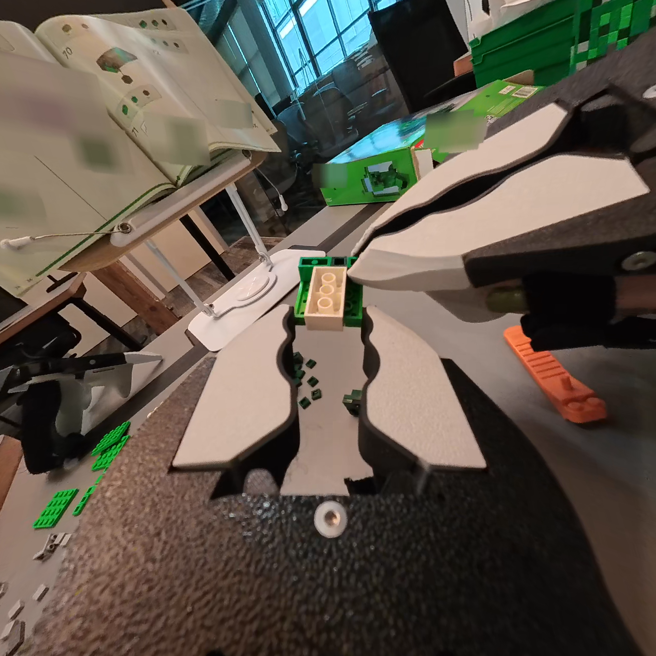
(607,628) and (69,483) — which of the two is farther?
(69,483)

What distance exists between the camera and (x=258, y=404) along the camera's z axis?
0.251 feet

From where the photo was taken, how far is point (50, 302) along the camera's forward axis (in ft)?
3.896

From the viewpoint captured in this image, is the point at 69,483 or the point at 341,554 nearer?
the point at 341,554

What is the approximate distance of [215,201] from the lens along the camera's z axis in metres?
3.648

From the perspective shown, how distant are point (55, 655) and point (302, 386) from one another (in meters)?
0.210

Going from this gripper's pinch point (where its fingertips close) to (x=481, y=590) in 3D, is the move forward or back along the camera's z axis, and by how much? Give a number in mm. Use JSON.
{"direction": "back", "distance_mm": 102}

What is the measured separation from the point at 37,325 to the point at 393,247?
5.680 feet

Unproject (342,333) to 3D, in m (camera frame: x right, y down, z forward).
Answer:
(0.015, 0.006, 0.276)

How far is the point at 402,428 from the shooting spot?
0.230 feet

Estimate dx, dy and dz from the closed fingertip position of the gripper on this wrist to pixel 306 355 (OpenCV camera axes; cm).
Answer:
(-2.1, 3.7, 13.1)

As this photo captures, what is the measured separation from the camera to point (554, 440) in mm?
139

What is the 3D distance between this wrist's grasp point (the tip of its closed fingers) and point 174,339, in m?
0.408

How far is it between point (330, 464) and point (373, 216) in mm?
396

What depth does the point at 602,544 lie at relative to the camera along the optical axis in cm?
10.9

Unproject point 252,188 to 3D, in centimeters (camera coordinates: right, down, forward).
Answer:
(-97.5, -179.7, 354.5)

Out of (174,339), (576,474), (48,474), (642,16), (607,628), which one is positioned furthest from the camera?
(174,339)

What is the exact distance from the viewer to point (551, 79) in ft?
1.513

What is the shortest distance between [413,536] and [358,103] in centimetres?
445.3

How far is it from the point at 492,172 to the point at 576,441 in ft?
0.438

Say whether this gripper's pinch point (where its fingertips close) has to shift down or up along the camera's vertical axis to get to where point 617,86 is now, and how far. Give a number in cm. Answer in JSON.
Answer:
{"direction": "up", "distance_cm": 6.4}

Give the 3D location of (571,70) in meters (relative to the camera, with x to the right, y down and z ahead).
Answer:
(0.272, -0.288, 0.307)

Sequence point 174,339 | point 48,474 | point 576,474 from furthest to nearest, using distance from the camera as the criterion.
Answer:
point 174,339
point 48,474
point 576,474

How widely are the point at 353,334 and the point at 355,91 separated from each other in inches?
173.38

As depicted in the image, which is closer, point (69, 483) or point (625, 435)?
point (625, 435)

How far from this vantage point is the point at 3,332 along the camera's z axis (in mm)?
1111

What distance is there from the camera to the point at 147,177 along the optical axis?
294 mm
